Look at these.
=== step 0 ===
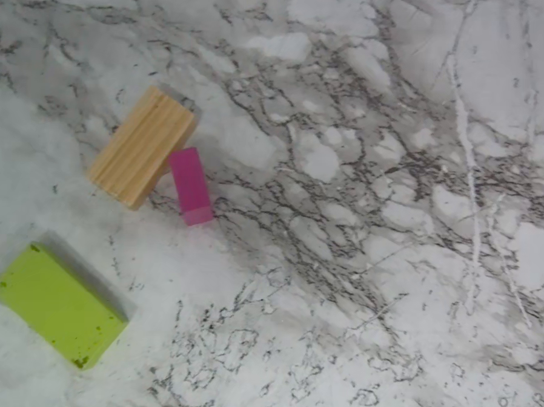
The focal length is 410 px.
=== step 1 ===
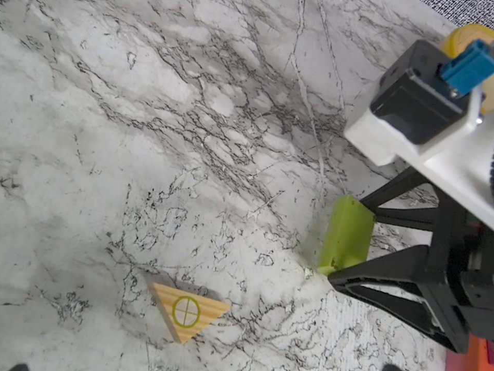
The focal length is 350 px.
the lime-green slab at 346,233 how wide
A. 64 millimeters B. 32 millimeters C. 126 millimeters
B
